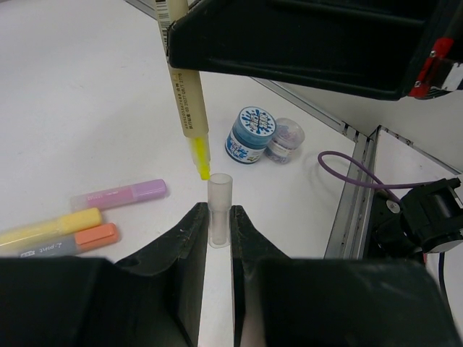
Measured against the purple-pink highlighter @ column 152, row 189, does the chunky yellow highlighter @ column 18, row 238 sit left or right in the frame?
left
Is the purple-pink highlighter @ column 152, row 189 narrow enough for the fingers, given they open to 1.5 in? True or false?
true
